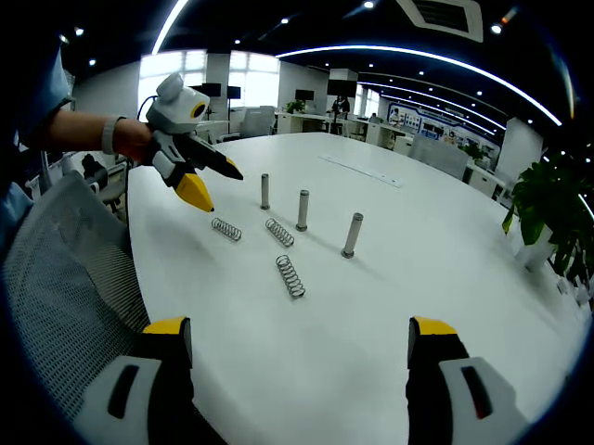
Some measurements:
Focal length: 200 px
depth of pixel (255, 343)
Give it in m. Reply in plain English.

The camera is separated from pixel (255, 343) by 0.145m.

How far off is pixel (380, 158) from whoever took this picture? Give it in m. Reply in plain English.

From the viewpoint of this photo, pixel (380, 158) is 0.758m away.

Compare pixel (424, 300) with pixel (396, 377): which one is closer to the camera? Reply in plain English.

Depth-wise, of pixel (424, 300) and pixel (396, 377), the nearer is pixel (396, 377).

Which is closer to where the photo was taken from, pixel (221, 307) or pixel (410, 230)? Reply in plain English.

Looking at pixel (221, 307) and pixel (410, 230), the camera sits closer to pixel (221, 307).

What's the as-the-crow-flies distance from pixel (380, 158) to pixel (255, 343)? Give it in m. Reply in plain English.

The Euclidean distance from pixel (380, 158) to pixel (255, 343) measures 0.828m.

